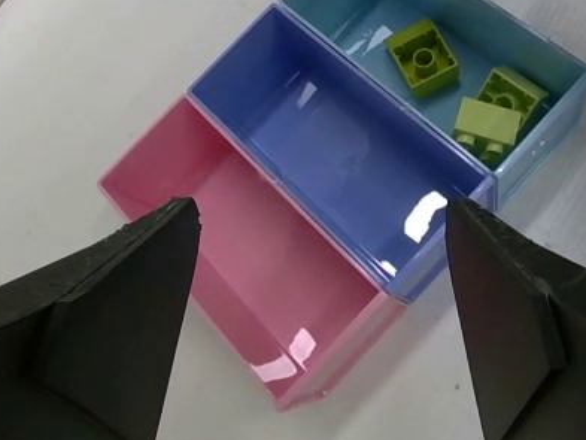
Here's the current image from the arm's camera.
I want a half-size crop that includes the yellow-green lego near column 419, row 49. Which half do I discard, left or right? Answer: Left.
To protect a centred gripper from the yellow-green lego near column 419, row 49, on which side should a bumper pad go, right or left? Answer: Right.
